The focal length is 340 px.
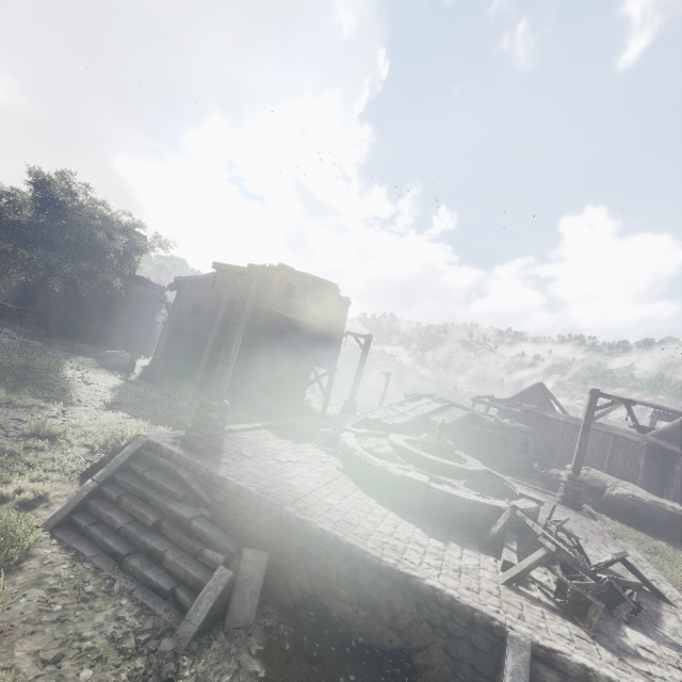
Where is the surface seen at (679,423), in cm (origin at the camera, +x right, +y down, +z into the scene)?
(2766, 675, 2788)

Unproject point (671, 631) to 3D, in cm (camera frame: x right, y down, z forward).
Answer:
(600, 527, 619)

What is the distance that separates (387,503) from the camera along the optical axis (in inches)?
332

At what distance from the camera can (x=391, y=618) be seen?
17.7 ft

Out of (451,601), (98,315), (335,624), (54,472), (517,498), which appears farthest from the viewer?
(98,315)

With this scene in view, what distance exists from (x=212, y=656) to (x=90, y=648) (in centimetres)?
159

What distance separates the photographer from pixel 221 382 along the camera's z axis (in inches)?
333

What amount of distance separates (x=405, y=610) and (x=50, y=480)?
8.39 metres

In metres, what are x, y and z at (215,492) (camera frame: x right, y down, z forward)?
(-2.58, 3.12, 7.02)

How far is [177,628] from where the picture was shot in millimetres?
5078

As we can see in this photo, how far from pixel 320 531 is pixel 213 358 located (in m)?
23.4

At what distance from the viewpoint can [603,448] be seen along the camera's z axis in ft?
95.8

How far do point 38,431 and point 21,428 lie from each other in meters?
0.59

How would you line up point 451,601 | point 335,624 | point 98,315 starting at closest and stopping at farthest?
1. point 451,601
2. point 335,624
3. point 98,315

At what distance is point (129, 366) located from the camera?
69.6ft

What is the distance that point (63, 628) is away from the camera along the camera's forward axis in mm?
4707

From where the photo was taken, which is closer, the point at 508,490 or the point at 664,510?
the point at 508,490

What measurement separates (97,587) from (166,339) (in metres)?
18.4

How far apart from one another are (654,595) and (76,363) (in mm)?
23889

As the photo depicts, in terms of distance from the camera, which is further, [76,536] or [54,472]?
[54,472]

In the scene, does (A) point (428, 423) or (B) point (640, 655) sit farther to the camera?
(A) point (428, 423)

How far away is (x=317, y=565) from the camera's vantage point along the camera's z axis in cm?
599

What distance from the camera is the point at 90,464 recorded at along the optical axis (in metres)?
9.22
